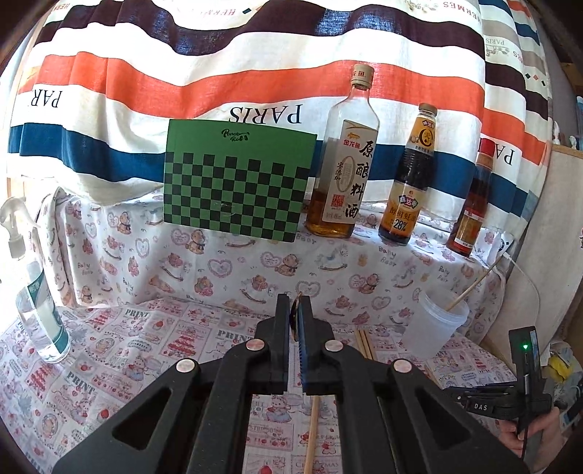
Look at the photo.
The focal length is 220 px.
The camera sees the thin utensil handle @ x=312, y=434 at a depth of 6.7 in.
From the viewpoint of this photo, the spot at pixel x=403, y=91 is 10.4 in away.
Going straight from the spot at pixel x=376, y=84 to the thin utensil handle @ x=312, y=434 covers 18.3 in.
